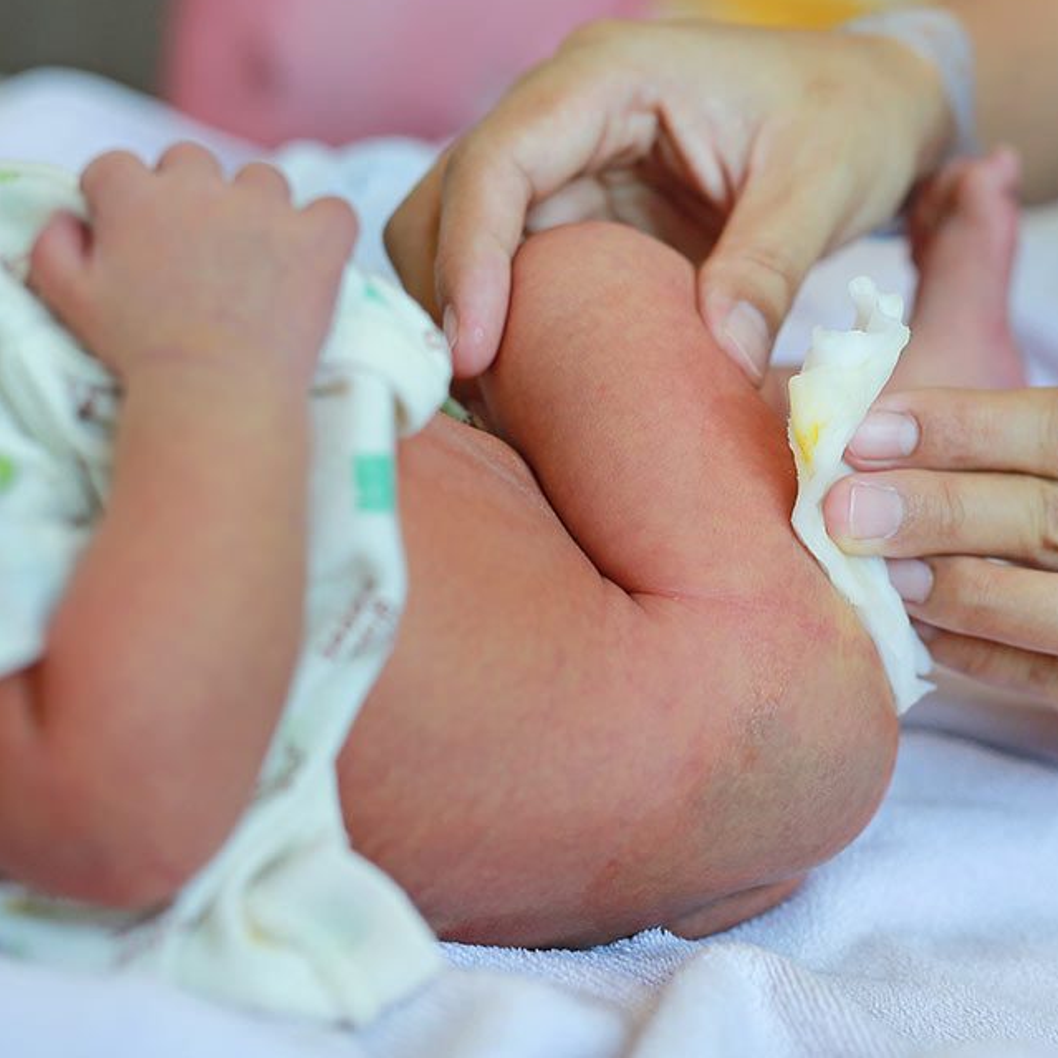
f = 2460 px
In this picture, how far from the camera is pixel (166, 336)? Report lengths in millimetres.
476 millimetres
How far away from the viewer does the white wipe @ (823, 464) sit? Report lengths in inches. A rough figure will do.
22 inches
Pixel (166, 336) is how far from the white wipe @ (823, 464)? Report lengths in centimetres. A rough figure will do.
15 centimetres
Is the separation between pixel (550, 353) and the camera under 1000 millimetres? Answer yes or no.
Yes
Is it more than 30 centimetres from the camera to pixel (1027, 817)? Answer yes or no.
Yes
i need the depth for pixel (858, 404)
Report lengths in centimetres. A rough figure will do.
55 centimetres
